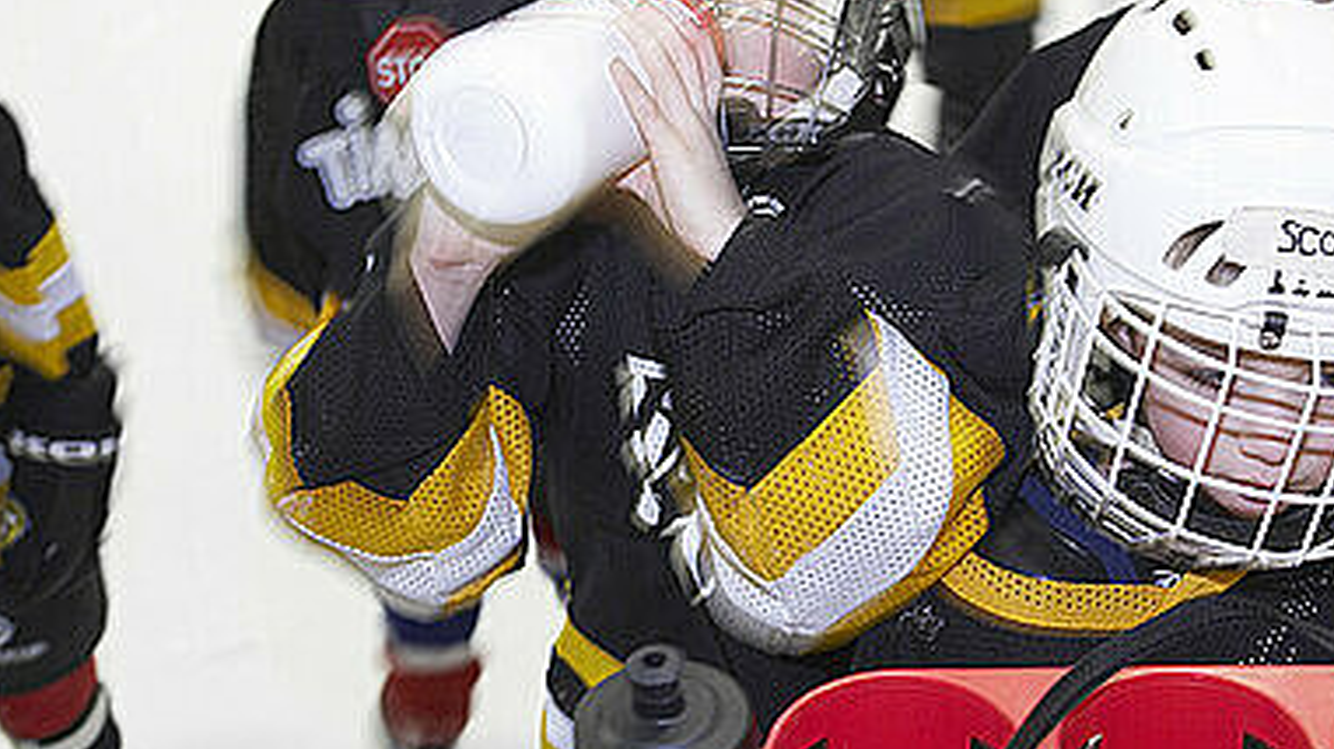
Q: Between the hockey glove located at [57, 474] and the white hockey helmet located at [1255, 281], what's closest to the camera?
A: Looks like the white hockey helmet.
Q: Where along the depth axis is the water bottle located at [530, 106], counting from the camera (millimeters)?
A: That's 1372 mm.
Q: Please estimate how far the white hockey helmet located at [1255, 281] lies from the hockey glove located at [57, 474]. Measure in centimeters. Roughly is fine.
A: roughly 120 cm
